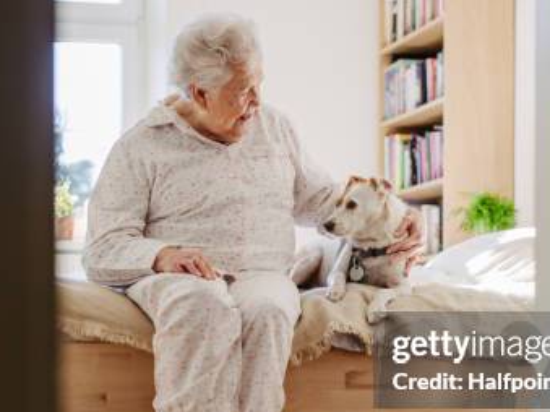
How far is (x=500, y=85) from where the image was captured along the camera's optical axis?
4.71 m

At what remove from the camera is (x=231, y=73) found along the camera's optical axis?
113 inches

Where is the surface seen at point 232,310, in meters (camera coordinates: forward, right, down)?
(2.59, -0.09, 0.22)

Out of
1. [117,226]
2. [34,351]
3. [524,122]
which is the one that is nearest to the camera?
[34,351]

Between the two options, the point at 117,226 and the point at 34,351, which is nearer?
the point at 34,351

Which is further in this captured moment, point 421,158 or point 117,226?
point 421,158

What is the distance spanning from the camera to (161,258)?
2.76 meters

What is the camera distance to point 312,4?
5410 millimetres

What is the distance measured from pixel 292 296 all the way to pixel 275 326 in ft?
0.61

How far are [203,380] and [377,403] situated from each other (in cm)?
57

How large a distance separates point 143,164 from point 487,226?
1919mm

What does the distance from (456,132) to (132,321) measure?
2.21 metres

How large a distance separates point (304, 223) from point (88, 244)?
23.1 inches

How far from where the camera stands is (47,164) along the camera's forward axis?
0.37 m

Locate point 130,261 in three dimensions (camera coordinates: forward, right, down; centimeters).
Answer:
(280, -33, 13)

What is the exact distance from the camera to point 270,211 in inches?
115

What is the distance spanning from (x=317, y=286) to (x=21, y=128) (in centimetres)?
295

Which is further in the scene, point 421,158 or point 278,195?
point 421,158

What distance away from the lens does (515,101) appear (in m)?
4.71

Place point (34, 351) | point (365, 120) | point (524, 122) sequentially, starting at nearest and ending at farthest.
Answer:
point (34, 351), point (524, 122), point (365, 120)

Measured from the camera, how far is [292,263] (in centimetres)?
314

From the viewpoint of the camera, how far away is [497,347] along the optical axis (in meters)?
2.99

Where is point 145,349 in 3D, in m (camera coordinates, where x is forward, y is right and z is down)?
(2.81, -0.30, 0.33)
